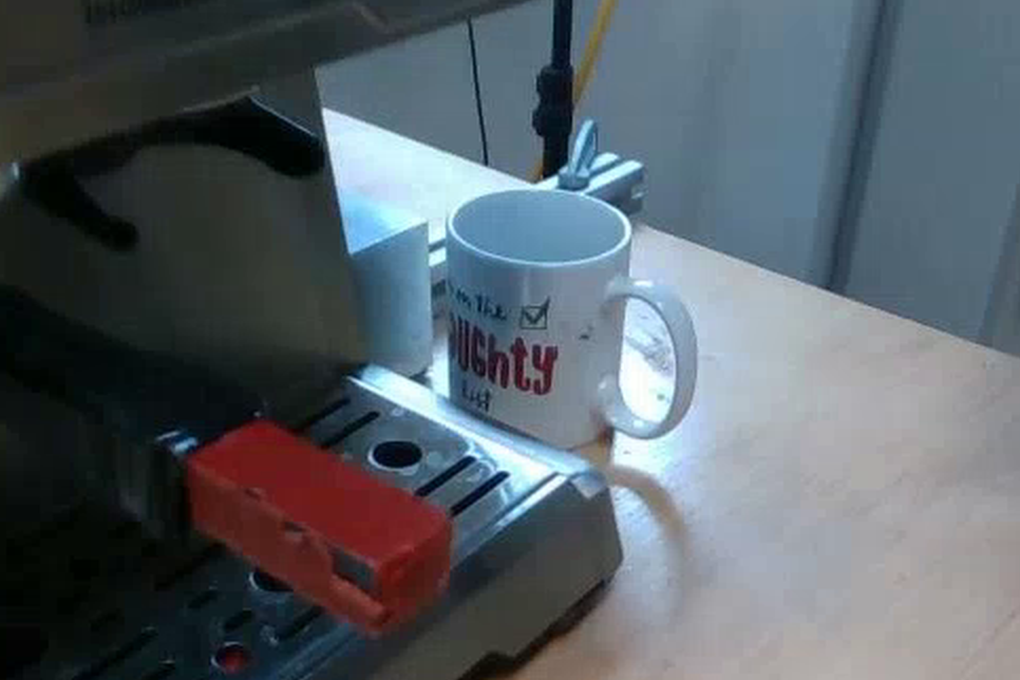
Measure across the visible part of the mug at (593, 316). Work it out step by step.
Physical span ≈ 10.4 cm
Edges: (451, 321), (687, 314)
Apparent span = √((687 - 451)² + (321 - 314)²) = 236 px
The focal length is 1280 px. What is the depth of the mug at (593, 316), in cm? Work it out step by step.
Depth = focal length · physical span / apparent span = 1280 · 10.4 / 236 = 56.4 cm
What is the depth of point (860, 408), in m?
0.630
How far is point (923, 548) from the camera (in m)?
0.541
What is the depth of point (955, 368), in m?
0.668
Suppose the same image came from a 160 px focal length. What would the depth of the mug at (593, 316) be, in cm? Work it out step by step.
Depth = focal length · physical span / apparent span = 160 · 10.4 / 236 = 7.1 cm
